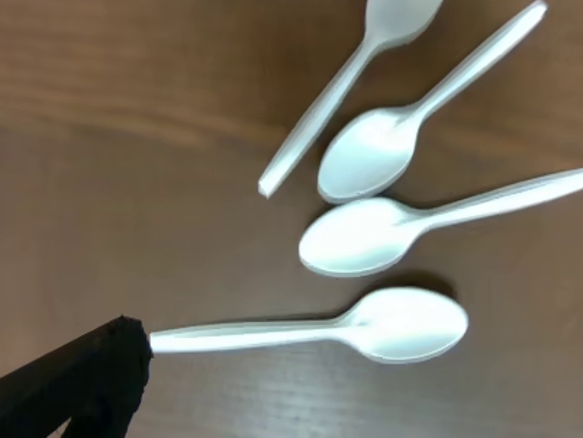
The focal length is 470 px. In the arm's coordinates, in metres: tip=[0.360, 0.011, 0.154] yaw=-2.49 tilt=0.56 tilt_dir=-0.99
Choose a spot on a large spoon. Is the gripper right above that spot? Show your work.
Large spoon: at (364, 234)
Going straight down, the gripper lands at: (347, 271)
Gap right in the picture ≈ 0.009 m
Gap up in the picture ≈ 0.020 m
Picture right, in the arm's axes = (cos(yaw), sin(yaw)) = (cos(-2.49), sin(-2.49)) = (-0.795, -0.606)
Picture up, in the arm's axes = (-sin(yaw), cos(yaw)) = (0.606, -0.795)
Move = gap right * picture right + gap up * picture up = 0.009 * (-0.795, -0.606) + 0.020 * (0.606, -0.795) = (0.005, -0.021) m
Target = tip + move = (0.360, 0.011) + (0.005, -0.021) = (0.365, -0.010) m
Distance to move = sqrt(0.005^2 + (-0.021)^2) = 0.022 m
Lined up (within 0.02 m)? 0.022 >= 0.02, so no
